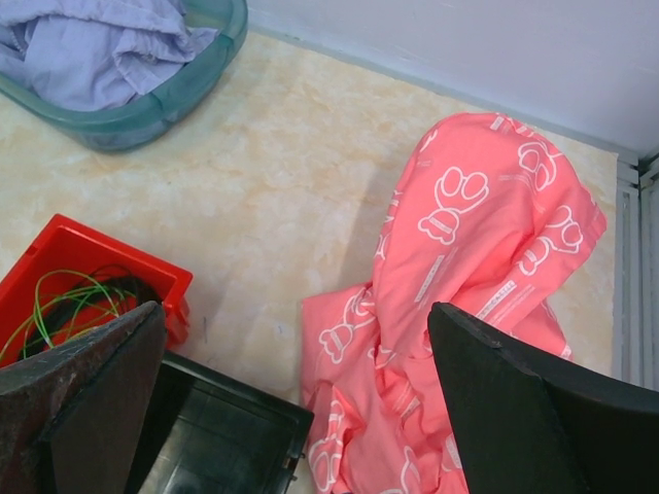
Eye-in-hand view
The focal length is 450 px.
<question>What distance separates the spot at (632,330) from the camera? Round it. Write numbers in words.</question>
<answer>nineteen inches</answer>
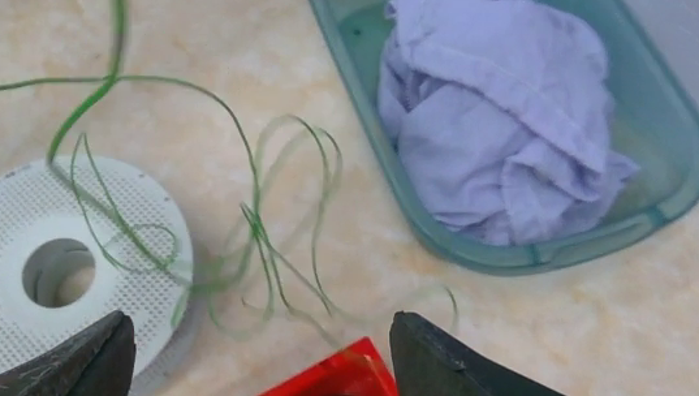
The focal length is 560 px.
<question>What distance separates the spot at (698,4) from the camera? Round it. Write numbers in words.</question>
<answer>twenty inches</answer>
